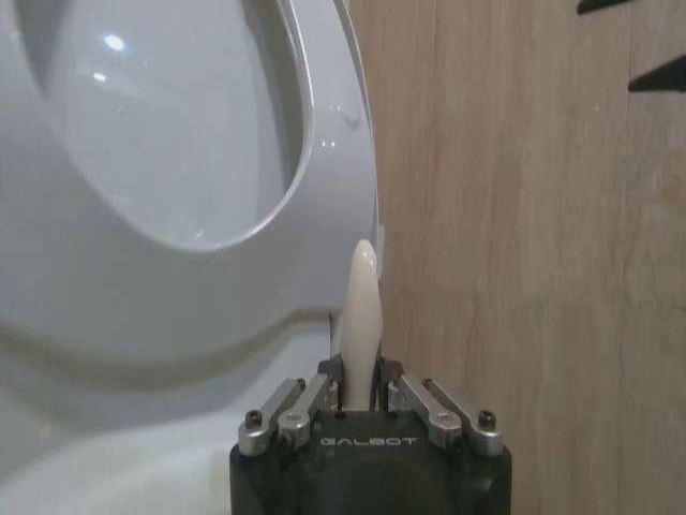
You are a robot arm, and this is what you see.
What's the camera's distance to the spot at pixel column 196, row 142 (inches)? 11.9 inches
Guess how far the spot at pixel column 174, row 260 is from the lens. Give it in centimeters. 24.2 centimeters
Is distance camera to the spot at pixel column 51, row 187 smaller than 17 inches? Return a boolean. true
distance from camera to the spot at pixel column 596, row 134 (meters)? 0.466 meters
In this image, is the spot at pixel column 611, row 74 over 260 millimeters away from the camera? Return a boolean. true
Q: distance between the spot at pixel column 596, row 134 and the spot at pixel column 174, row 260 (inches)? 20.8 inches
